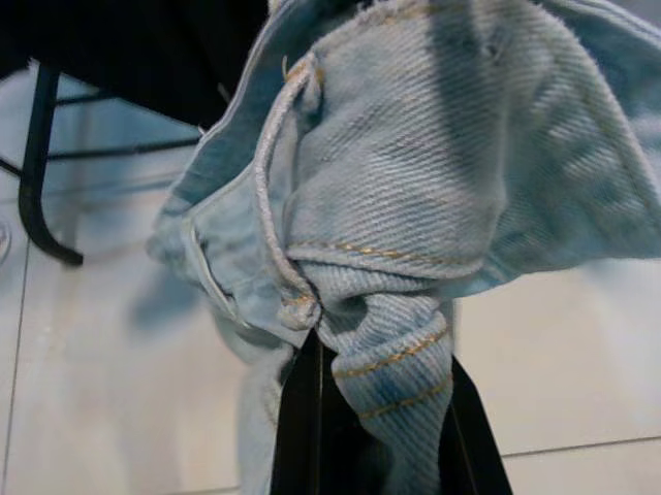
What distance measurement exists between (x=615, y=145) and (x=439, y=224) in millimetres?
30

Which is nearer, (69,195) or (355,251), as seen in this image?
(355,251)

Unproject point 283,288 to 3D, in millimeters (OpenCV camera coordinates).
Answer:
(-8, 8, 71)

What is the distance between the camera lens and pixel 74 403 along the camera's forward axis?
672 mm

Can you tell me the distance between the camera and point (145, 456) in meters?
0.640

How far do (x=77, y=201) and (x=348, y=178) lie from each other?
0.857m

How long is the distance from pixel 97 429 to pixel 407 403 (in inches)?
29.87

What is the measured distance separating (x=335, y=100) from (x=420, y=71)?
0.015 meters

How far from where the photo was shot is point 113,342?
0.693 meters

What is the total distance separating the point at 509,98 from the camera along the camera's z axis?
6.4 cm

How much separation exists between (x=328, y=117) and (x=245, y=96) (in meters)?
0.040

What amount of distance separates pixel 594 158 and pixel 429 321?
1.52 inches

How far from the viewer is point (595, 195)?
72 millimetres

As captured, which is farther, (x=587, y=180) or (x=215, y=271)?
(x=215, y=271)

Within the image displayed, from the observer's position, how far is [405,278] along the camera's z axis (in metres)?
0.064

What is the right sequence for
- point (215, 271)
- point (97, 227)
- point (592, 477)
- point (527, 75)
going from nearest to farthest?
point (527, 75)
point (215, 271)
point (592, 477)
point (97, 227)

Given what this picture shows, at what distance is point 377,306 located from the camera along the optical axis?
0.207 ft

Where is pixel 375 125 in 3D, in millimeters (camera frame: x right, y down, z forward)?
(7, -19, 66)

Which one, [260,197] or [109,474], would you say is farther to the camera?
[109,474]

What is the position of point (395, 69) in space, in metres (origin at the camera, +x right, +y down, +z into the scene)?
(0.010, -0.027, 0.064)

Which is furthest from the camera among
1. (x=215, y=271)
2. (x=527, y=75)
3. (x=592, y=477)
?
(x=592, y=477)

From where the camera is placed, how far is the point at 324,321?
71 millimetres

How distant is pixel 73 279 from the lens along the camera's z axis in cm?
73.0
